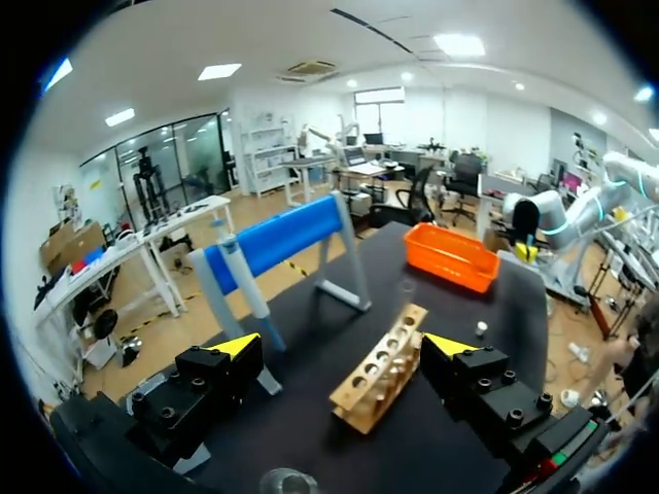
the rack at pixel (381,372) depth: 29.0 cm
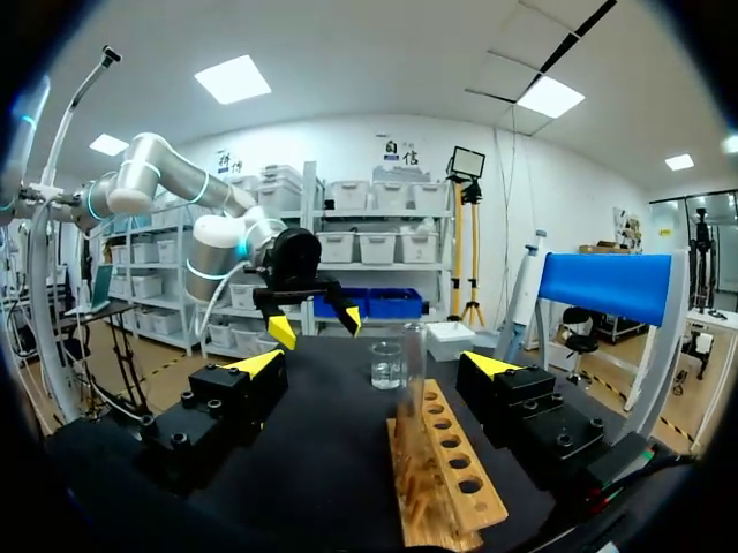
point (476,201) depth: 193.6 cm
